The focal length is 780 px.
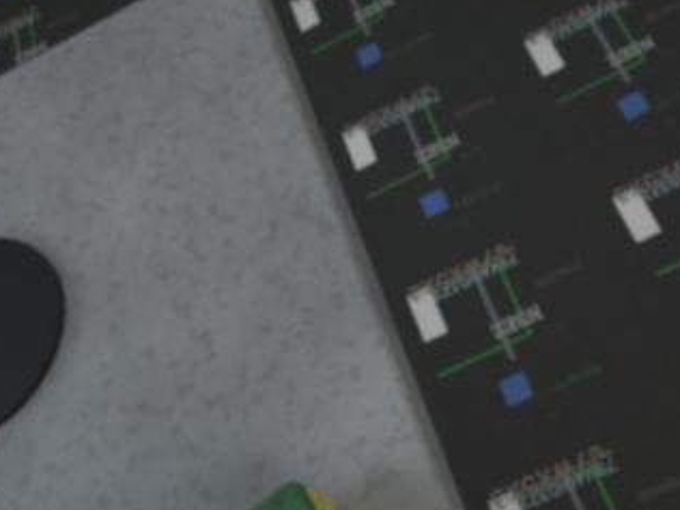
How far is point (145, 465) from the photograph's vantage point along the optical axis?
0.323 meters

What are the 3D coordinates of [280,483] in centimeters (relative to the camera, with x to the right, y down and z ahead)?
(-2.2, 8.8, 29.6)

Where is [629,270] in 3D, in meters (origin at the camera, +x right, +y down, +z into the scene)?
(0.477, 0.024, 1.243)

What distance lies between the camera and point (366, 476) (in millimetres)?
284

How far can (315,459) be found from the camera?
29.5cm

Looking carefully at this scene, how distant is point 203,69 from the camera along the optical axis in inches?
16.19

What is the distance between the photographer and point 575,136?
1.395 meters

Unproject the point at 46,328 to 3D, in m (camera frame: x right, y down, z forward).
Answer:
(-0.130, 0.035, 0.371)

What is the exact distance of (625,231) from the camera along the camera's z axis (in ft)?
4.189

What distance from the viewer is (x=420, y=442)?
0.282 metres

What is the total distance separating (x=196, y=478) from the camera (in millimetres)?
311

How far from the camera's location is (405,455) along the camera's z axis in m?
0.282
